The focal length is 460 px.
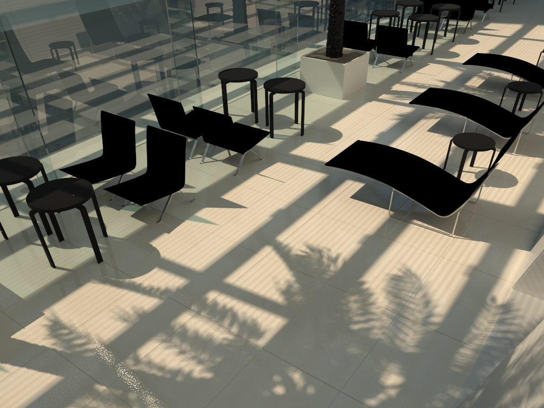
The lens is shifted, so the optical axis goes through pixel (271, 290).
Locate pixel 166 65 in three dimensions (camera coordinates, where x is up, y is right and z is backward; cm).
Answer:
(362, -170, -745)

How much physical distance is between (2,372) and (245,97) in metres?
7.12

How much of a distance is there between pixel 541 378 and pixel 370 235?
3725 millimetres

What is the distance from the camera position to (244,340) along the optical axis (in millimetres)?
4358

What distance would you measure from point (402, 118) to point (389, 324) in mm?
5272

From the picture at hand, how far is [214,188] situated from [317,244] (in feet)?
6.32

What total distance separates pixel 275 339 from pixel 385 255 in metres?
1.80

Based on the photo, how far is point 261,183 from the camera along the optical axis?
661 cm

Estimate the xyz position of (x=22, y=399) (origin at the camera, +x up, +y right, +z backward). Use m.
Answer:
(-0.92, -2.10, -3.89)

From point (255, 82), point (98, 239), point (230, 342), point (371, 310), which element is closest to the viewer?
point (230, 342)

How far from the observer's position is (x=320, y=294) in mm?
4826

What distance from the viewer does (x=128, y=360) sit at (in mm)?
4195

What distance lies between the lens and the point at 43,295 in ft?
16.0

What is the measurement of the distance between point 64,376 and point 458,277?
4046 mm

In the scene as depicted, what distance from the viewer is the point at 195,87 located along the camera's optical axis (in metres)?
7.61

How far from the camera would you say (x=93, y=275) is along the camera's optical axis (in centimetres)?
512

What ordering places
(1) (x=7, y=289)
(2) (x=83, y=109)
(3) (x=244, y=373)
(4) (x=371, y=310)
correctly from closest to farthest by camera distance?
(3) (x=244, y=373), (4) (x=371, y=310), (1) (x=7, y=289), (2) (x=83, y=109)

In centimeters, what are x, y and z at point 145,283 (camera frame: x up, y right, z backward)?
(7, -136, -499)

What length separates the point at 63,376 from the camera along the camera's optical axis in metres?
4.07

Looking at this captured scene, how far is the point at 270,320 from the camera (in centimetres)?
455

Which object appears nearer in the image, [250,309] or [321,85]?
[250,309]

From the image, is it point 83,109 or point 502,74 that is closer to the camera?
point 83,109

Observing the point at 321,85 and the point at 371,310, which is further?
the point at 321,85
